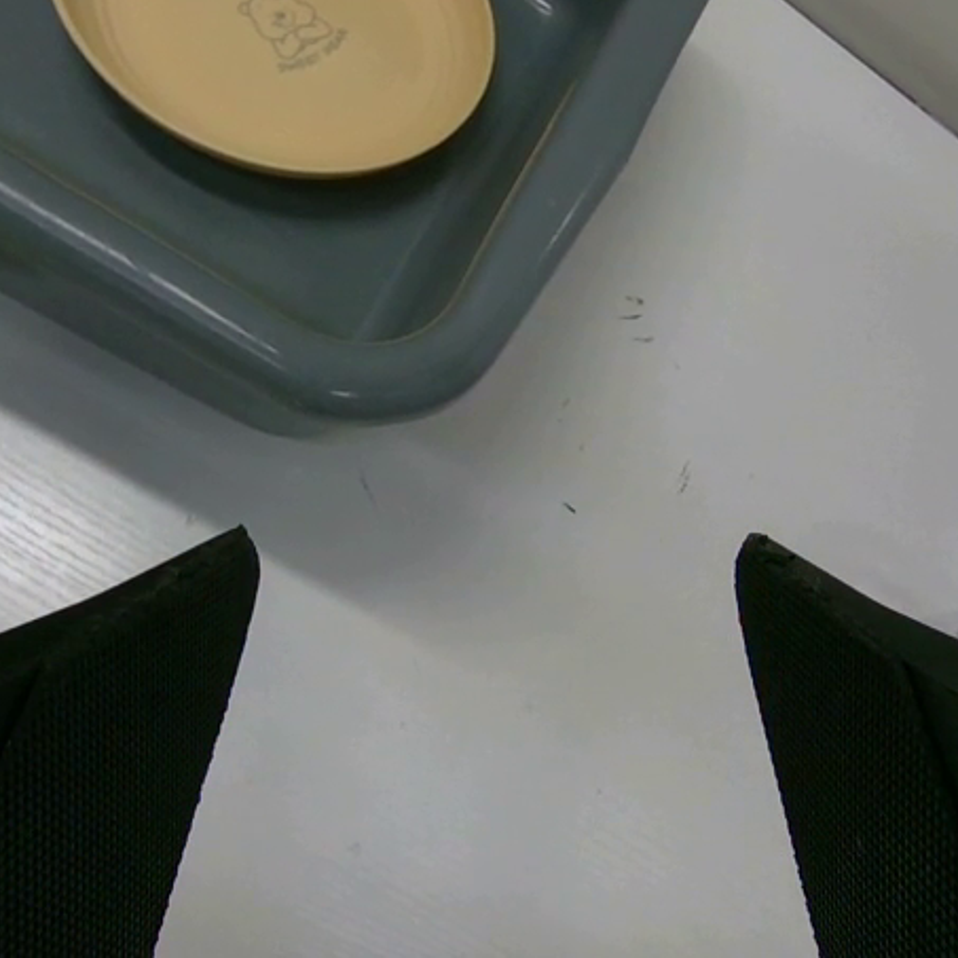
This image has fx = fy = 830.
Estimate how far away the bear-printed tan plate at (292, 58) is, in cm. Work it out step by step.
Real span ≈ 18.0 cm
Opposite edges: (87, 59), (491, 59)
Apparent span = 491 − 87 = 404 px
Distance = focal length × real span / apparent span = 830 × 18.0 / 404 = 37.0 cm
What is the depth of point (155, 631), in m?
0.110
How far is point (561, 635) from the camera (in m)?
0.368
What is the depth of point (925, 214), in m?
0.554
